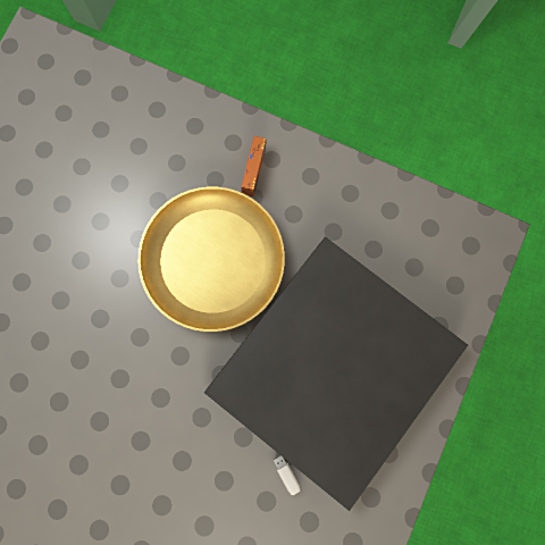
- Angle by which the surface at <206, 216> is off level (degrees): 1 deg
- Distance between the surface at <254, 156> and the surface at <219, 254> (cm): 13cm
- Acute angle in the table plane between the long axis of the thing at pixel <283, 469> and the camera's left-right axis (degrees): 60 deg
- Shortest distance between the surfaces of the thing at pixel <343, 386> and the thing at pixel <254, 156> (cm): 11cm
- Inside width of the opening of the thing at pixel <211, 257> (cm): 18cm
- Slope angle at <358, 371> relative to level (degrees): 0 deg
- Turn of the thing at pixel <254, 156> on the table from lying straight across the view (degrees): 77 deg
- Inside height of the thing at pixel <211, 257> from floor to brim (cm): 2cm
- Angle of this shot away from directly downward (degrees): 7 deg
